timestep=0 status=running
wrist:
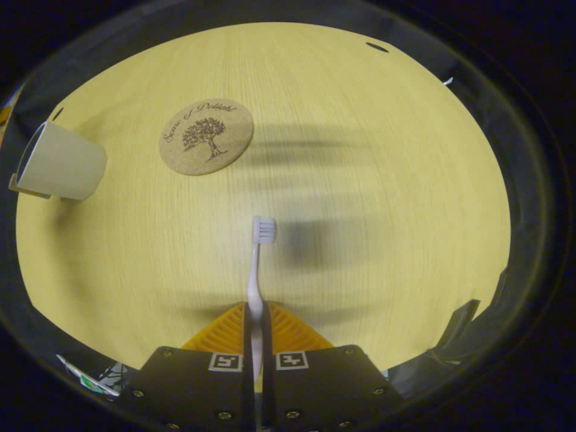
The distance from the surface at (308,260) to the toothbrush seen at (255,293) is 1.9 inches.
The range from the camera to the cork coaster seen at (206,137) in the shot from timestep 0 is 5.6 inches.
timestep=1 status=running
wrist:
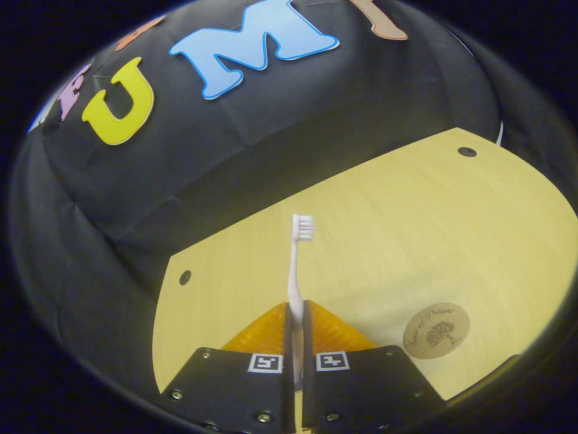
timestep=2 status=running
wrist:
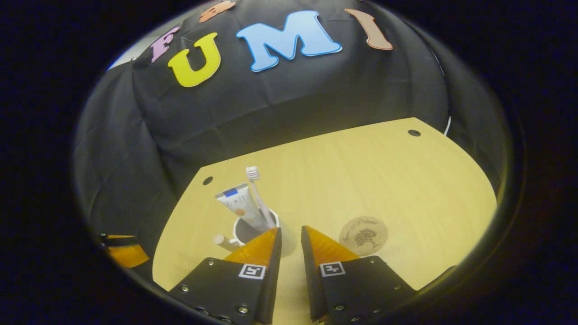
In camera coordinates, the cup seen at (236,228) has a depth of 7.5 inches.
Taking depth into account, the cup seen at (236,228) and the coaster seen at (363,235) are 8.5 inches apart.
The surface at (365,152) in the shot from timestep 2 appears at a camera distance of 15.8 inches.
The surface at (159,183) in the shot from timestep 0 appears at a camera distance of 5.5 inches.
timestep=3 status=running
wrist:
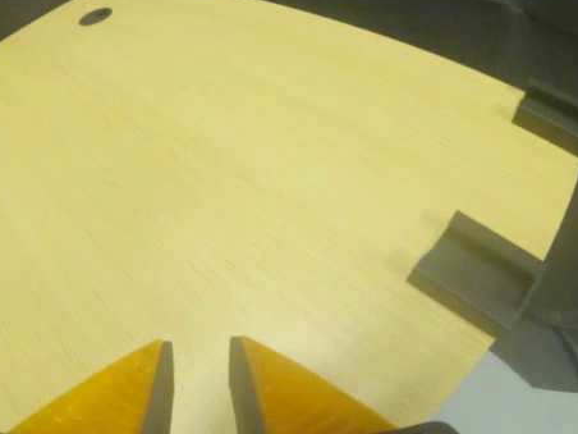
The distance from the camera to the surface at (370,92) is 13.8 inches.
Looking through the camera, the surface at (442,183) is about 11.4 inches away.
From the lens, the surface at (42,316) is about 9.7 inches away.
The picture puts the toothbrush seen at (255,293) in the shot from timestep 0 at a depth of 5.2 inches.
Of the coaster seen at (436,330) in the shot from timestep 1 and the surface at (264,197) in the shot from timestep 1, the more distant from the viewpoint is the surface at (264,197) in the shot from timestep 1.
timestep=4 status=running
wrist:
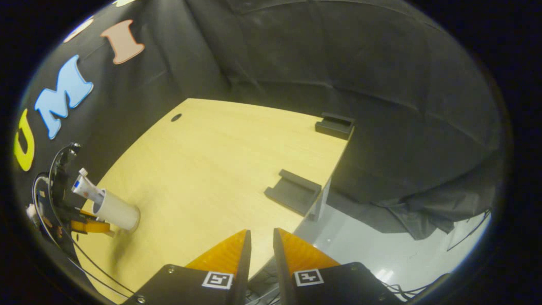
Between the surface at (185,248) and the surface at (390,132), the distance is 26.0 inches.
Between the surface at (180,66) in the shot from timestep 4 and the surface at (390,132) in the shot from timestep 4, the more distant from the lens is the surface at (180,66) in the shot from timestep 4.
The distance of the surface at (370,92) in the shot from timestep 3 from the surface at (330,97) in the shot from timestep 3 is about 1.5 inches.
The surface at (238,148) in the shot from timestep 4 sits 14.9 inches from the camera.
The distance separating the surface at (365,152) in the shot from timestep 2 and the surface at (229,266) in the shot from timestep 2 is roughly 17.7 inches.
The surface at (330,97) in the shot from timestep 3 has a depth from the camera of 13.8 inches.
